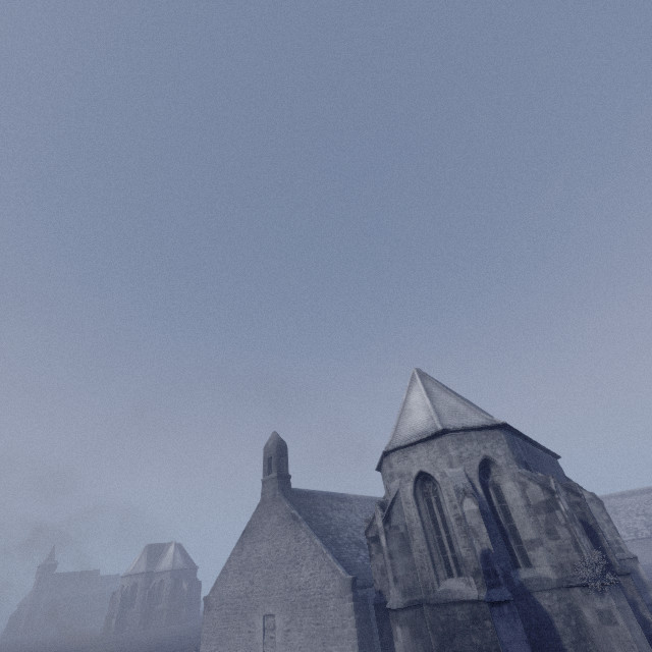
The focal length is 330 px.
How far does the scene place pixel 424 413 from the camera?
49.8 feet

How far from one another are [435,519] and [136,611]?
2678 inches

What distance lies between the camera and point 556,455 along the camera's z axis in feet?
63.8

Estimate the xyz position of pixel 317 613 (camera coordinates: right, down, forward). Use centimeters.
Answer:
(-46, 1521, 1723)

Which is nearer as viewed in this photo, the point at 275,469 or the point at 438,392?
the point at 438,392

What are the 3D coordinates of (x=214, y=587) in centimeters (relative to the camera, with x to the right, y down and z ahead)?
(-792, 1855, 2314)

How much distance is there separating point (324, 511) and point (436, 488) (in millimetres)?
13380

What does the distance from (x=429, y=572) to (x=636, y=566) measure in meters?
13.4

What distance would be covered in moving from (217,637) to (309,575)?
9115 mm

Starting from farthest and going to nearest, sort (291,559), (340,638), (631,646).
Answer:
1. (291,559)
2. (340,638)
3. (631,646)

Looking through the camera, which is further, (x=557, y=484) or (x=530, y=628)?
(x=557, y=484)

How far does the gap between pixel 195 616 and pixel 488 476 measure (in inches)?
2844

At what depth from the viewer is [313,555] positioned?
18.8 metres

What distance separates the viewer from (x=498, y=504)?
12398 mm

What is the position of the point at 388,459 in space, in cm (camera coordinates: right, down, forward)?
(281, 600, 1460)

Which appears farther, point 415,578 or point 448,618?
point 415,578

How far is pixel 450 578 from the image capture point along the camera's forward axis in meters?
11.7

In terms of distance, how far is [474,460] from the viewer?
42.0 ft

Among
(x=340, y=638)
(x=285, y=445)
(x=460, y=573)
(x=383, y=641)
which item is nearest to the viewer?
(x=460, y=573)

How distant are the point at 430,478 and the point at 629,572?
7.24 metres

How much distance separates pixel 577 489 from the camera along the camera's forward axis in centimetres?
1354

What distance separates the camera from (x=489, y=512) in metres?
11.7

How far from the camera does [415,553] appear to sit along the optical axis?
40.2ft
